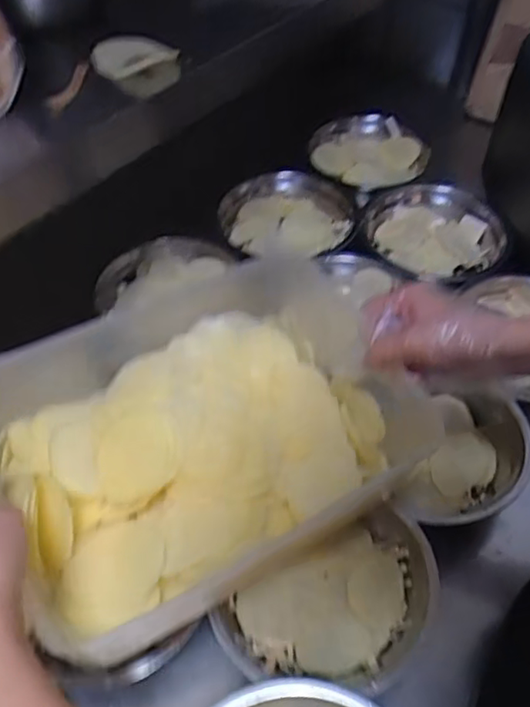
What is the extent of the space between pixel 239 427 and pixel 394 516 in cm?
18.4

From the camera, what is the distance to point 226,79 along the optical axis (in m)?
0.621

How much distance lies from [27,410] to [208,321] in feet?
0.533

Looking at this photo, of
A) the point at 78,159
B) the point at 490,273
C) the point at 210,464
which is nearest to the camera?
the point at 210,464

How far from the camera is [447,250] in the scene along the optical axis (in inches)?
32.23

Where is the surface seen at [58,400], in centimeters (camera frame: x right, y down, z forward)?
(-16.4, 3.9, 49.3)

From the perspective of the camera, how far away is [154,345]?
519 mm

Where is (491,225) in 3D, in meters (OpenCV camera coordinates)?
(0.290, -0.160, 0.800)

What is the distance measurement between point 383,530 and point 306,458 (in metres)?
0.133

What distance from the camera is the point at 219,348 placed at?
1.731 ft

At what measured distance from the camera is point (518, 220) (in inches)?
34.38

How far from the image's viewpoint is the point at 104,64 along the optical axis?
56.9cm

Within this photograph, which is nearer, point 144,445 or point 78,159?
point 144,445

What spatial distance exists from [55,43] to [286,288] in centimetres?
33.1

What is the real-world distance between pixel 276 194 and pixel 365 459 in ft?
1.651

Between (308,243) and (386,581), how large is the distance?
474mm

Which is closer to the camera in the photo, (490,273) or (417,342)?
(417,342)

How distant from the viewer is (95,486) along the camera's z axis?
0.446 m

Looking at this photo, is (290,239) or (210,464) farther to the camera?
(290,239)

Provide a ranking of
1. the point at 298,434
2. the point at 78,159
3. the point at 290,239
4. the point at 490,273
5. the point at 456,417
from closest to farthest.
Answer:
the point at 298,434 → the point at 78,159 → the point at 456,417 → the point at 490,273 → the point at 290,239

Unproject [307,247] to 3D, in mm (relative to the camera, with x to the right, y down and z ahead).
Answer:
(58, -136, 838)

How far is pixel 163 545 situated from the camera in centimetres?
40.8

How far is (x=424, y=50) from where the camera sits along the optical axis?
1062mm
